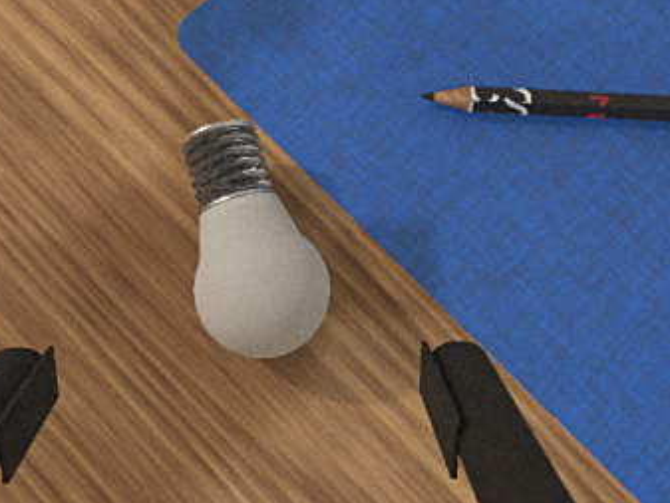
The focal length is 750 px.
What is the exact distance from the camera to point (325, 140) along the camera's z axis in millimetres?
271

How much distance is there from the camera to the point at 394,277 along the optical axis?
0.864 ft

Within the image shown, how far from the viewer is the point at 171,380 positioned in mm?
246

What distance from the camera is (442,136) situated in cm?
27.7

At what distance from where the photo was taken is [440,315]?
26.2 cm

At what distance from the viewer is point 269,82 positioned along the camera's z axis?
273 millimetres

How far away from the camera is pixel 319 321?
0.229 meters

